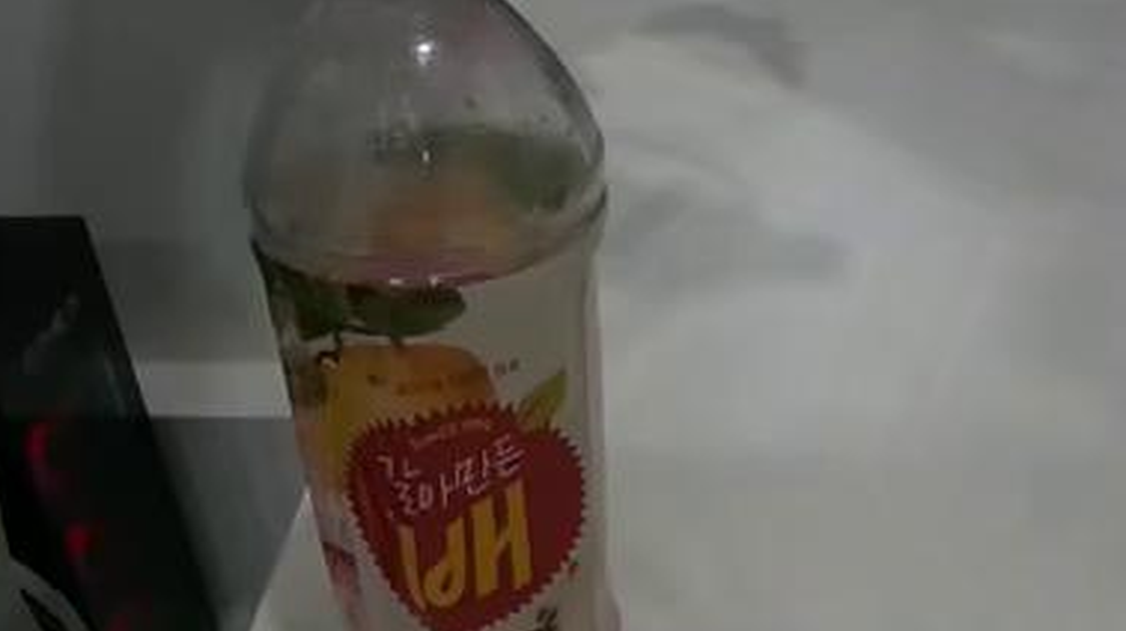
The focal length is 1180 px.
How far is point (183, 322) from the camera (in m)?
1.262
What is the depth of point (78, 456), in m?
1.088
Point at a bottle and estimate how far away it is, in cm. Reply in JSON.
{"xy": [424, 215], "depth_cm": 19.1}
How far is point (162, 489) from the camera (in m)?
1.248
